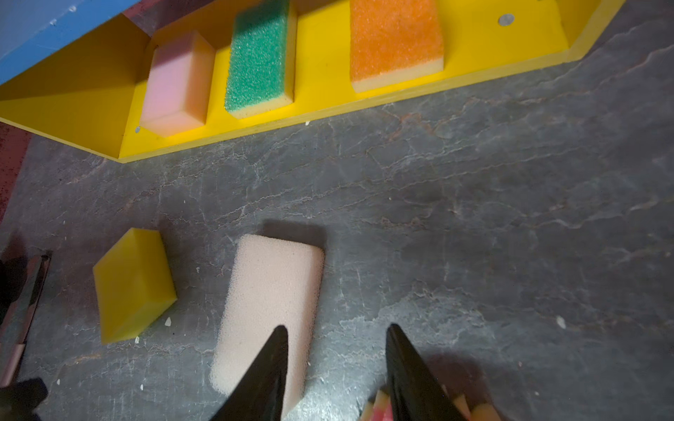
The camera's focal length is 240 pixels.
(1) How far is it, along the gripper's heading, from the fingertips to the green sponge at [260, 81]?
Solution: About 19.0 cm
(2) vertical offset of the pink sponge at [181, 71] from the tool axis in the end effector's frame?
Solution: 9.3 cm up
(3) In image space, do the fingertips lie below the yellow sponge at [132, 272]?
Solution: Yes
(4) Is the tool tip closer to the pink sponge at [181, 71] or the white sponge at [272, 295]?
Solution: The white sponge
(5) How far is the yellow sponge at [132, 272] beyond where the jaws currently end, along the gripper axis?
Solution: About 12.4 cm
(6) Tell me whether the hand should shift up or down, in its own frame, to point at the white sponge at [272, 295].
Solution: Down
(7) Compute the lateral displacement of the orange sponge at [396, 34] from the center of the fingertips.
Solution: 5.3 cm to the right
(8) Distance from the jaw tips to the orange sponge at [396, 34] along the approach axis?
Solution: About 15.6 cm
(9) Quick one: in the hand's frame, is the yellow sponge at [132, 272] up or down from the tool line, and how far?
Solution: 7.7 cm down
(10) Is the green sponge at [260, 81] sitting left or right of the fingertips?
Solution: Left
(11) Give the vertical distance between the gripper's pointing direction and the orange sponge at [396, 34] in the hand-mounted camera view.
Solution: 11.5 cm up
